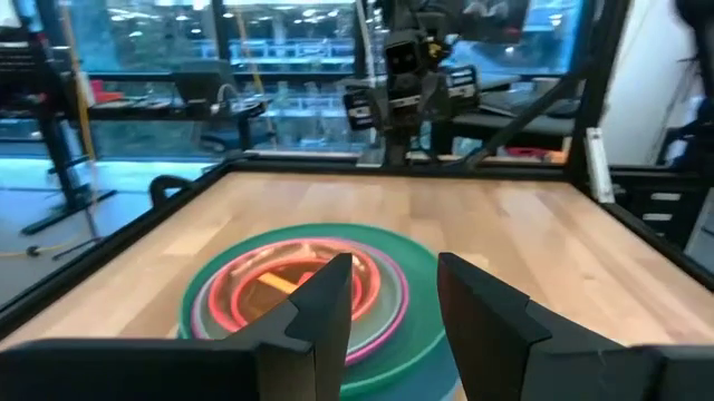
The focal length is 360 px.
**is the green plate at (417, 338) more right than the gripper fingers**
Yes

**Along the approach vector, what's the offset from the TCP to the green plate at (417, 338)?**
15.7 cm

**To line the tool tip up with the green plate at (417, 338), do you move up or down in the image?**
Down

